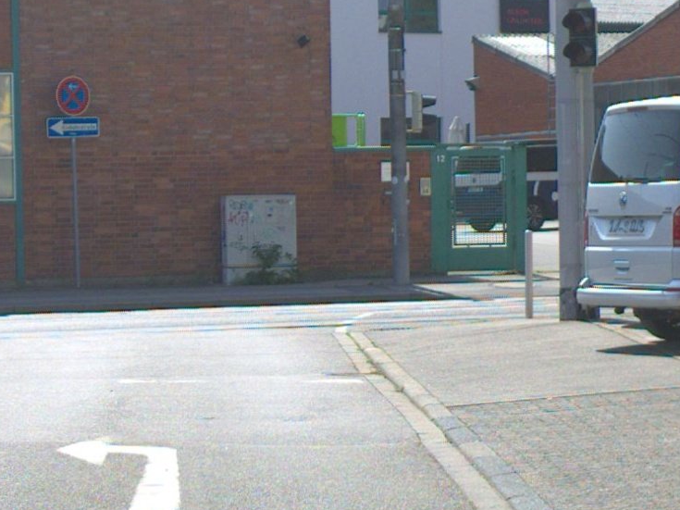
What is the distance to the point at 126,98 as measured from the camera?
49124 millimetres

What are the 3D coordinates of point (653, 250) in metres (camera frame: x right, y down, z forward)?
(2.42, -0.04, 24.60)

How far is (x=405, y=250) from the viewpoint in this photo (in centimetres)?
5027

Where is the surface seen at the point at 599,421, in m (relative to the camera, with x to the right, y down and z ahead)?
(1.55, 0.99, 18.99)

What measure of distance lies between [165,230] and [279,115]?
2549 mm

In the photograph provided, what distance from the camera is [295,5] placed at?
4978 cm

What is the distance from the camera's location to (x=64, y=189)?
4894 cm

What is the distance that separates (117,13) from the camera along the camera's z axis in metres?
49.1

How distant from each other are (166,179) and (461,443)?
31315 millimetres

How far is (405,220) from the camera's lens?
165 ft

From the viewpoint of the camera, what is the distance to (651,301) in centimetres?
2453

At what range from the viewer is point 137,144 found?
49192 mm

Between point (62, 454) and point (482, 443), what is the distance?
2.50m

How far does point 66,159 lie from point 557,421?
30.4 m

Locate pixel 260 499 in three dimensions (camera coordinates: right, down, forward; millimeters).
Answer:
(-375, 1148, 14982)

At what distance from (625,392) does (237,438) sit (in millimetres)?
3227

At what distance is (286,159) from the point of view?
4976 centimetres
